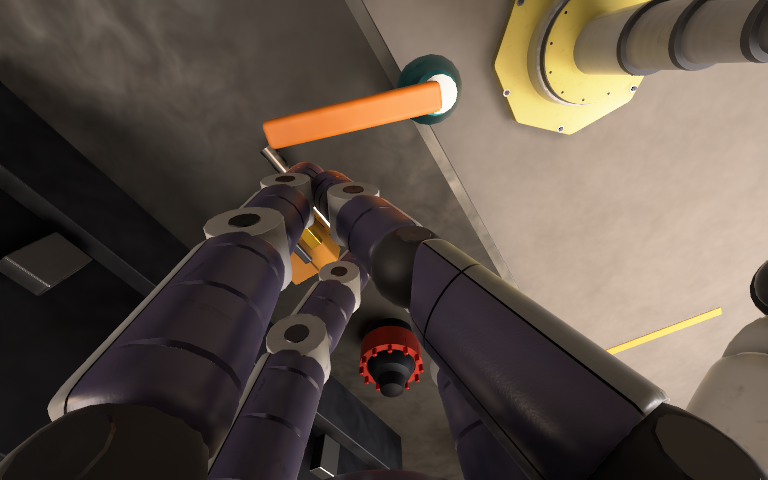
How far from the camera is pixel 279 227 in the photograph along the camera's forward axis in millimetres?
113

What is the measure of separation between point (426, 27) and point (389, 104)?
1.020m

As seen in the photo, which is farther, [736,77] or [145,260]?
[736,77]

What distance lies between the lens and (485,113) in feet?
3.987

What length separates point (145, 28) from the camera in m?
0.375

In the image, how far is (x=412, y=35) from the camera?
108.7cm

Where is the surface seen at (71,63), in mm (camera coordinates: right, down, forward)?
(-409, -231, 393)

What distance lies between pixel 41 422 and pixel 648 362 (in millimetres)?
2707

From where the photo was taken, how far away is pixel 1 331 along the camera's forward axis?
12.33 inches

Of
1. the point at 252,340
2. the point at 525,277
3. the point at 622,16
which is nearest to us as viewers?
the point at 252,340

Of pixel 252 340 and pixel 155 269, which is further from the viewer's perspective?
pixel 155 269

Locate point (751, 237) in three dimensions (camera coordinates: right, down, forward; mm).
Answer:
(1840, -13, 1503)

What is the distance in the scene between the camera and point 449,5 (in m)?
1.046

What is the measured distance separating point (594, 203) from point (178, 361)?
170.7cm

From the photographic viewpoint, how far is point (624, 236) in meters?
1.495

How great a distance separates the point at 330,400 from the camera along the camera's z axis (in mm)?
649

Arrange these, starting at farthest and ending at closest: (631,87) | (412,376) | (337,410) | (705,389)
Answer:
(631,87) > (337,410) > (412,376) > (705,389)

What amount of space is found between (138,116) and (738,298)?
8.908 feet

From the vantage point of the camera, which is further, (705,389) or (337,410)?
(337,410)

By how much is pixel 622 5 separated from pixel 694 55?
436 mm

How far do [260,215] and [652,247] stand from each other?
1.997 meters

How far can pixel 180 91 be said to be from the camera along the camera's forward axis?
1.343 feet

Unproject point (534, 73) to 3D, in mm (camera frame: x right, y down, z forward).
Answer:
(532, -588, 1060)
